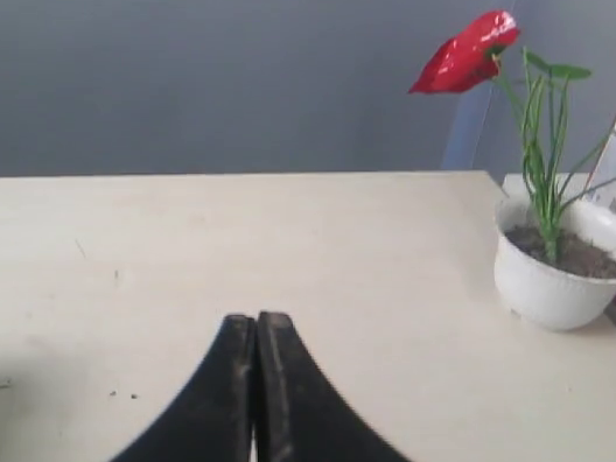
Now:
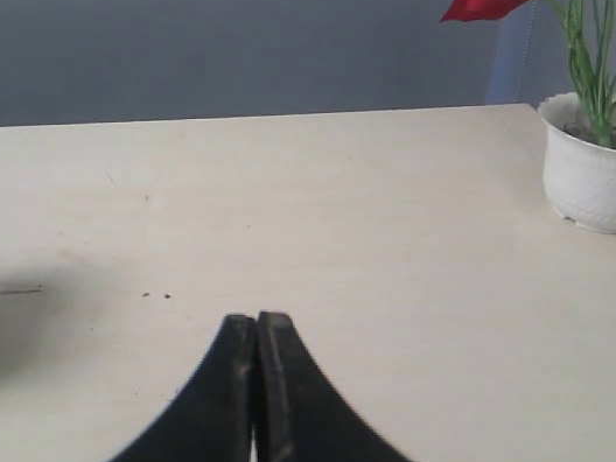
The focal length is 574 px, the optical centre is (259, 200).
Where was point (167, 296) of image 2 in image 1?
[134, 396]
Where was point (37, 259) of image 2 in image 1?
[6, 347]
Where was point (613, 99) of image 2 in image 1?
[561, 204]
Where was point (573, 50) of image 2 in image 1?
[527, 155]
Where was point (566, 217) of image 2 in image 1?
[512, 311]
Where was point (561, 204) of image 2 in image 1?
[509, 300]
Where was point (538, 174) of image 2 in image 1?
[489, 260]
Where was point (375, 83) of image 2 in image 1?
[342, 124]
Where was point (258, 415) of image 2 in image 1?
on the gripper
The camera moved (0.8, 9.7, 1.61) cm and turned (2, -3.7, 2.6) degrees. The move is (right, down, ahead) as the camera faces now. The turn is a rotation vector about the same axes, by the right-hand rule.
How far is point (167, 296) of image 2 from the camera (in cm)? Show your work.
Match in image 1: (134, 396)
Lens distortion: small
Without the rotation = (134, 396) rotated by (-2, 3.7, -2.6) degrees = (180, 421)
Disparity in y = 421 - 296 = 125 px
Pixels from centre = 421 - 200 = 221 px
Depth = (focal length * move down - pixels from centre * move ahead) / disparity = (574 * 9.7 - 221 * 1.61) / 125 = (5567.8 - 355.81) / 125 = 5211.99 / 125 = 41.7 cm
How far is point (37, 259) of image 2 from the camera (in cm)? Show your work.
Match in image 1: (6, 347)
Lens distortion: small
Without the rotation = (6, 347) rotated by (-2, 3.7, -2.6) degrees = (54, 375)
Disparity in y = 375 - 259 = 116 px
Pixels from centre = 375 - 200 = 175 px
Depth = (focal length * move down - pixels from centre * move ahead) / disparity = (574 * 9.7 - 175 * 1.61) / 116 = (5567.8 - 281.75) / 116 = 5286.05 / 116 = 45.6 cm
